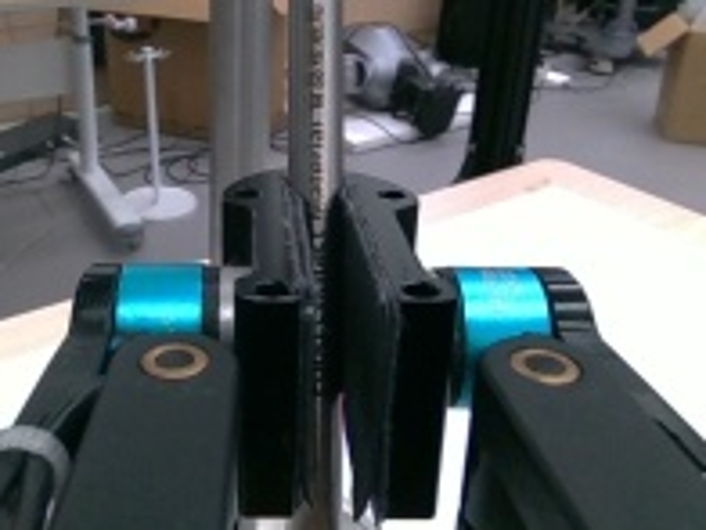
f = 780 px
How far into the scene is the point at (185, 149), counting from the camera?
1: 2.4 m
2: 4.4 m
1: 2.4 m
How far into the scene is the point at (398, 23), counting from the camera?
1: 1.1 m
2: 0.6 m
3: 1.9 m
4: 3.4 m
4: 3.4 m
How far into the scene is the point at (516, 23), counting from the camera?
1: 4.8 m
2: 8.2 m
3: 2.8 m
4: 1.6 m
4: 1.6 m
How far into the scene is the point at (668, 146), counting from the camera?
1: 5.3 m
2: 2.7 m
2: 2.7 m
How far into the scene is the point at (70, 59), counting from the camera?
1: 1.1 m
2: 3.3 m
3: 1.9 m
3: 1.9 m
